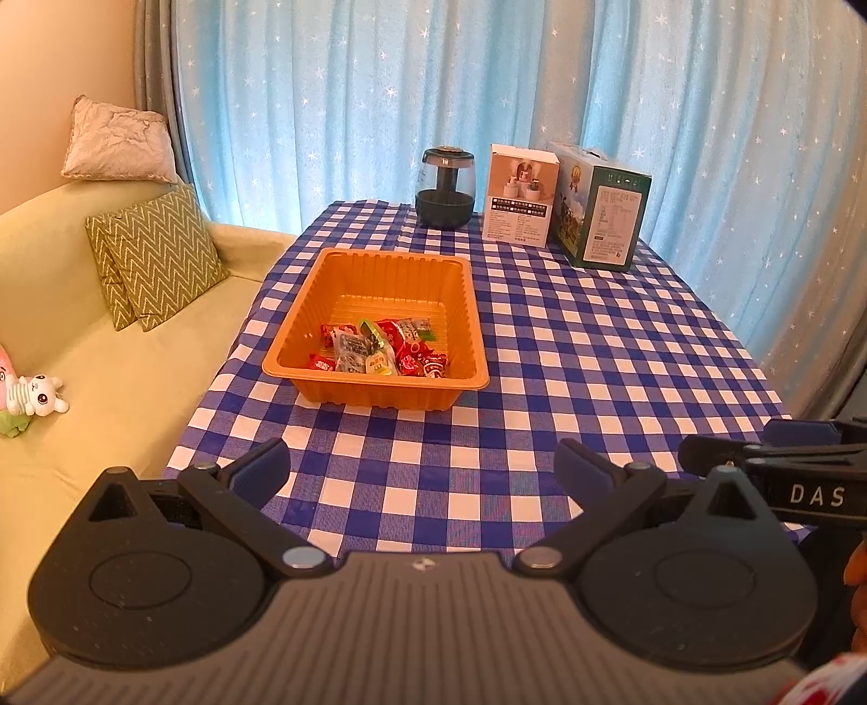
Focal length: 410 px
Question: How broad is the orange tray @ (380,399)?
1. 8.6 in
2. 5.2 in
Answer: 1.

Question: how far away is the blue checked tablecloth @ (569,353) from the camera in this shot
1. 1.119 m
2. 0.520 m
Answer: 2.

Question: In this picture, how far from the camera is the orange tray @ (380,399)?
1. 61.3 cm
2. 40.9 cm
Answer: 2.

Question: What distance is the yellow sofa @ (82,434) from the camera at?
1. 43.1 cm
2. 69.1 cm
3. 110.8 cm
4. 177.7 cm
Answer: 2.

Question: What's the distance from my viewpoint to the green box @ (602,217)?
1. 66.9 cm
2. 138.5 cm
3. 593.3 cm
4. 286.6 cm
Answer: 1.

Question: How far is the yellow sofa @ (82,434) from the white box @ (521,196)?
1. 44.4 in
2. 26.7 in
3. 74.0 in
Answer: 1.

